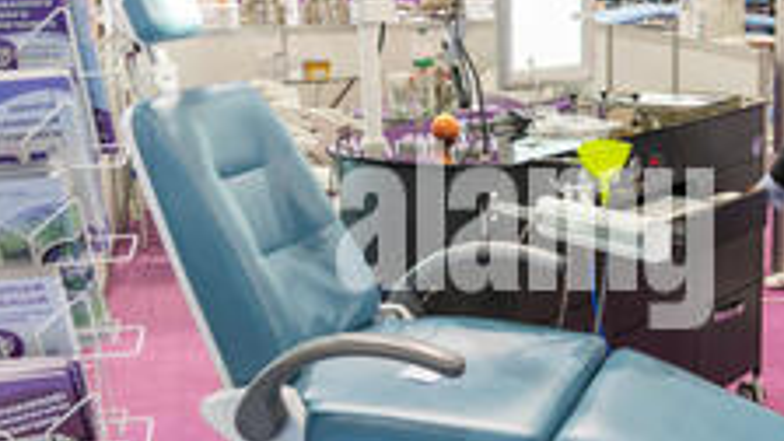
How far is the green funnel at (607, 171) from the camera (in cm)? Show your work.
Opposite edges: (604, 138), (604, 204)
True size ≈ 13.3 cm
Apparent size = 204 − 138 = 66 px
Focal length ≈ 1320 px
Depth = focal length × true size / apparent size = 1320 × 13.3 / 66 = 266.0 cm
